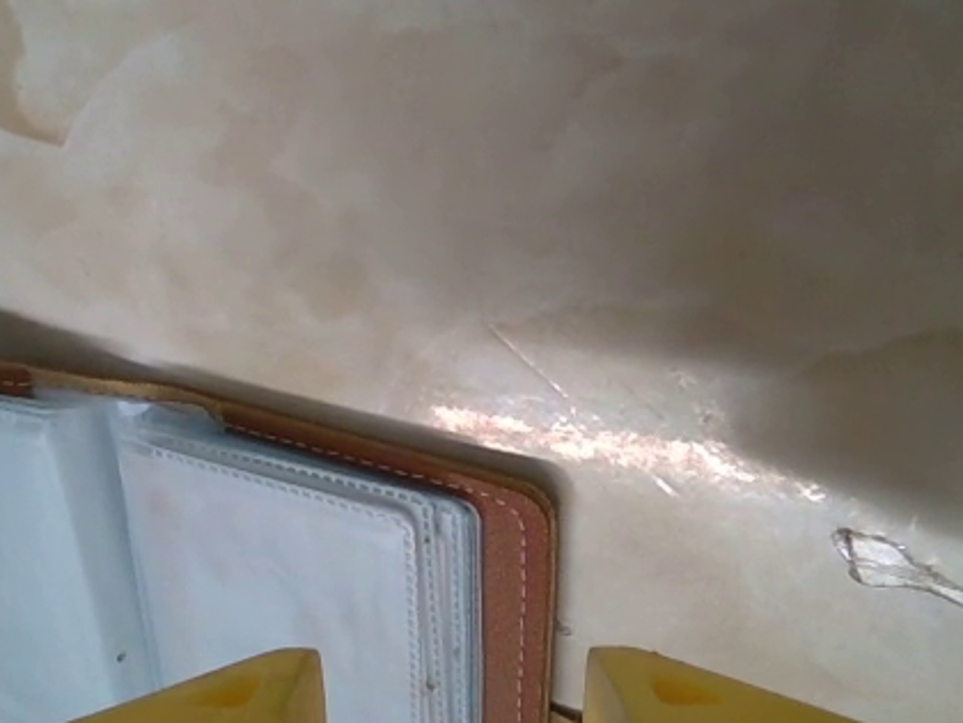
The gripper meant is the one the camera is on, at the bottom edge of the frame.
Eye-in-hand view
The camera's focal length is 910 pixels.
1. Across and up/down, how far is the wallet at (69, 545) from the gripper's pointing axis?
left: 7.1 cm; down: 3.3 cm
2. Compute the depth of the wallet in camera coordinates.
around 16.6 cm
